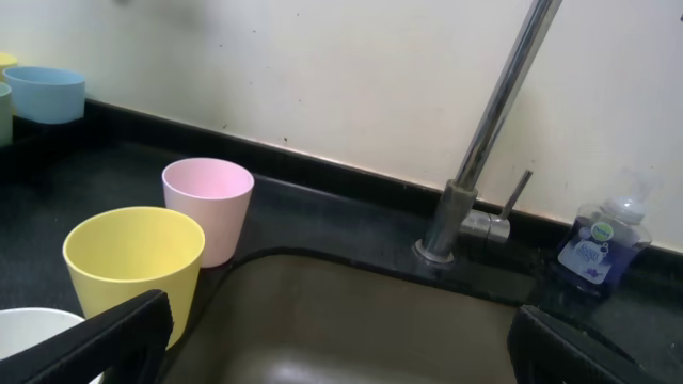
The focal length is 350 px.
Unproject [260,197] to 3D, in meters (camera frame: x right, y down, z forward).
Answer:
(-0.102, 0.003, 0.452)

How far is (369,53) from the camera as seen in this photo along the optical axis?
1.404 feet

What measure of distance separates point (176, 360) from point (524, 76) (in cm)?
38.6

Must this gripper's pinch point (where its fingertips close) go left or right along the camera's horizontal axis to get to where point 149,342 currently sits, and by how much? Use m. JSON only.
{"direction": "left", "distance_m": 0.048}

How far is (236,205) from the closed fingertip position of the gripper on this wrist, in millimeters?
225

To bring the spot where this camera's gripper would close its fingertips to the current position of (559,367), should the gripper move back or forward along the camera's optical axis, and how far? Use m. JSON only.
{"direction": "back", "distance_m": 0.023}

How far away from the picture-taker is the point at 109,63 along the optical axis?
463mm

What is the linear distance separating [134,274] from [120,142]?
11.85 inches

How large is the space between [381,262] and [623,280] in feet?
1.22

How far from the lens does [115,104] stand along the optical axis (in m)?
0.49

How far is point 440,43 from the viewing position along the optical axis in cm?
41.7

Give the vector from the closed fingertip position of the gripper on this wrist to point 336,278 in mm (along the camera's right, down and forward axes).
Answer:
(-3, 54, 256)

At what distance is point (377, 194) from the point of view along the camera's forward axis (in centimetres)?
49.1

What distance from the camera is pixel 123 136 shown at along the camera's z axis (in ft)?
1.60

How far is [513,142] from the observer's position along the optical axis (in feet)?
1.51

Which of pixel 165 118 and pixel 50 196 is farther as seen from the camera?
pixel 165 118

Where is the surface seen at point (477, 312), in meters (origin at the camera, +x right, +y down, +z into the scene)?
(0.143, 0.121, 0.361)

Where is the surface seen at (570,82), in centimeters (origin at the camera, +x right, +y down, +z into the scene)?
(28.2, -13.8, 42.4)

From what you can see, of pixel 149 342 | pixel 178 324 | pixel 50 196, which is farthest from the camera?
pixel 50 196

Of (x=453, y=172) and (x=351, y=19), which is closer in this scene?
(x=351, y=19)

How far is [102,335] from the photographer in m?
0.07

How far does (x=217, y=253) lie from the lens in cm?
32.3

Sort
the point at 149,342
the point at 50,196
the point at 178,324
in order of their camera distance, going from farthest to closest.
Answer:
the point at 50,196
the point at 178,324
the point at 149,342

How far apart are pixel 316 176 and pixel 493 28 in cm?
28.3

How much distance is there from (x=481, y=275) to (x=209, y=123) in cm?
40.6

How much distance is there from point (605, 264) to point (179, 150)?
1.897ft

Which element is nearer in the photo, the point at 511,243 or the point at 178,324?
the point at 178,324
